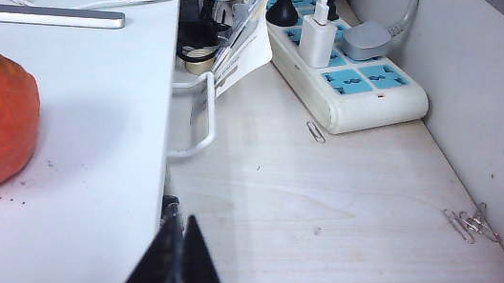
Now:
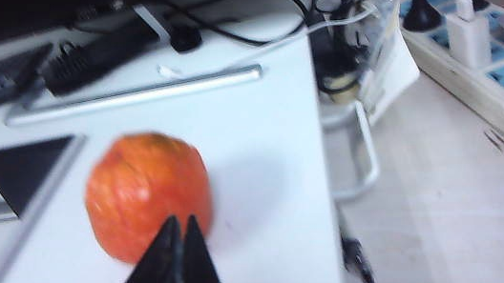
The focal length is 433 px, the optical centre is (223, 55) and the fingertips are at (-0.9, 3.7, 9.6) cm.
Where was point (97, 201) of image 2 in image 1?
out of view
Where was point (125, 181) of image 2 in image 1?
out of view
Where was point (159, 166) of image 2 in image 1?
out of view
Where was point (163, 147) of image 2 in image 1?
out of view
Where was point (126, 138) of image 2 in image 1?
out of view
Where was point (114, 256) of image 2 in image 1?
out of view
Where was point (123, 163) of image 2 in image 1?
out of view
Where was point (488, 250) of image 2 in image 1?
[286, 221]
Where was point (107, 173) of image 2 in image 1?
out of view
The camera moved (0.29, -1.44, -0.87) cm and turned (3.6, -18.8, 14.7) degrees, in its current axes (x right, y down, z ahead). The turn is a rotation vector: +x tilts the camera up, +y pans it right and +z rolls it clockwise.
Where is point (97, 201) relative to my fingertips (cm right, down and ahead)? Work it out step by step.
Same point in image 1: out of view, so can't triangulate
Estimated depth ≈ 24.0 cm
Right of the camera = (x − centre x) × depth ÷ focal length = (97 − 223) × 24.0 ÷ 433 = -7.0 cm
Down from the camera = (y − centre y) × depth ÷ focal length = (201 − 55) × 24.0 ÷ 433 = 8.1 cm
From the fingertips = (right, down, depth) − fingertips = (-7.0, 8.1, 24.0) − (-0.9, 3.7, 9.6) = (-6.1, 4.4, 14.4) cm
If I closed now, would that point be between the fingertips? no
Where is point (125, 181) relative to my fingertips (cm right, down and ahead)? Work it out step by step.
Same point in image 1: out of view, so can't triangulate
Estimated depth ≈ 23.5 cm
Right of the camera = (x − centre x) × depth ÷ focal length = (125 − 223) × 23.5 ÷ 433 = -5.3 cm
Down from the camera = (y − centre y) × depth ÷ focal length = (181 − 55) × 23.5 ÷ 433 = 6.8 cm
From the fingertips = (right, down, depth) − fingertips = (-5.3, 6.8, 23.5) − (-0.9, 3.7, 9.6) = (-4.4, 3.1, 13.9) cm
If I closed now, would that point be between the fingertips? no
